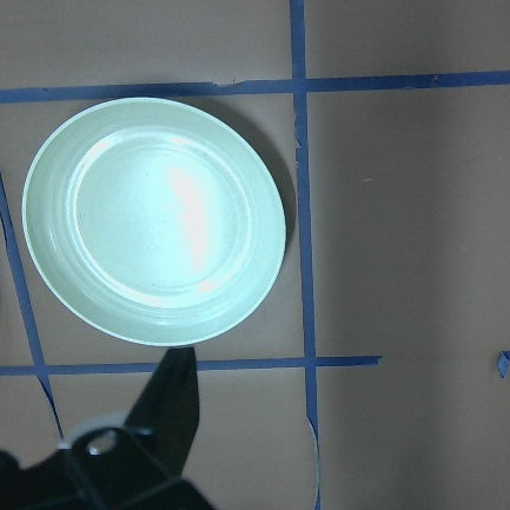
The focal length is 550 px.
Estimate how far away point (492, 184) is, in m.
0.428
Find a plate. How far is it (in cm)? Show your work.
Position in the image: (153, 210)
Opposite edges: (24, 222), (284, 222)
Apparent size = 284 - 24 = 260 px
Real size ~ 19.6 cm
Distance from the camera = focal length * real size / apparent size = 550 * 19.6 / 260 = 41.5 cm
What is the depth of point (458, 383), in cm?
48.9
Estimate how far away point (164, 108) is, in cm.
39.1
